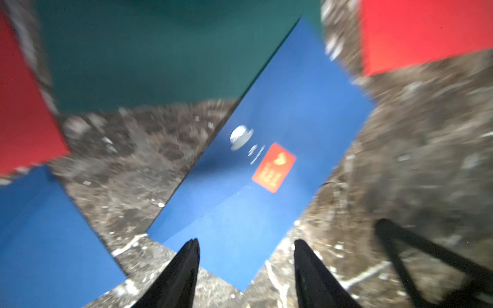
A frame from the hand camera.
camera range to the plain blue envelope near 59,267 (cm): 14.3
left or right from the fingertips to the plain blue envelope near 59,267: left
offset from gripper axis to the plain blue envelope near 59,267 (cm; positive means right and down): -15.2, 5.9
